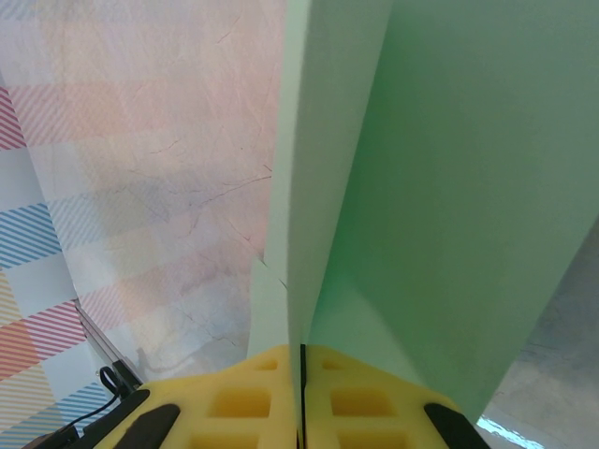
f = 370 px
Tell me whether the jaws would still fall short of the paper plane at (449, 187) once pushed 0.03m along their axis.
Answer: No.
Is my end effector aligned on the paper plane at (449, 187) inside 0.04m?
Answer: No.
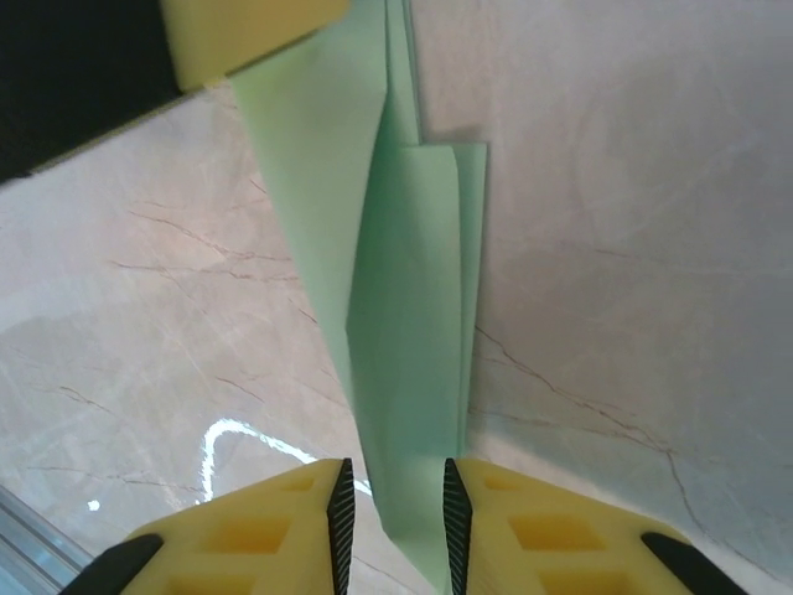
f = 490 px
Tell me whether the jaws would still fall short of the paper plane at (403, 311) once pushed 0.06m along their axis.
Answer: No.
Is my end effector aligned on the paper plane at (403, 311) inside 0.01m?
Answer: No.
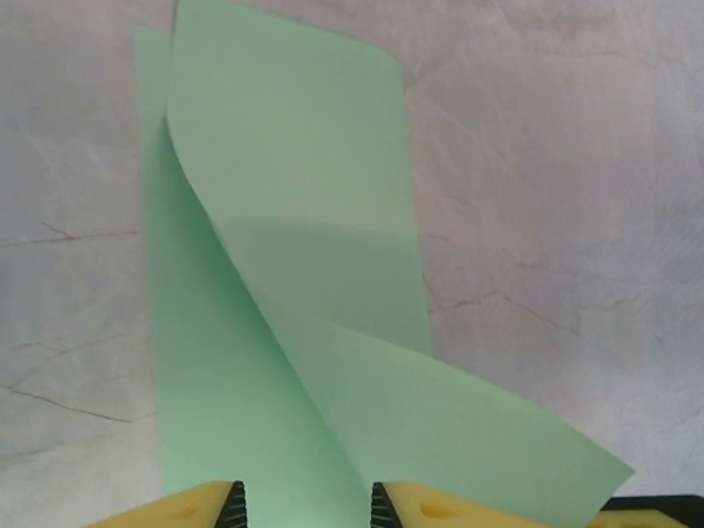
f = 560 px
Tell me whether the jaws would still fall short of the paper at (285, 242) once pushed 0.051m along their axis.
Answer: Yes.
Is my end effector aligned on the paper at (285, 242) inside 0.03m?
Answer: Yes.
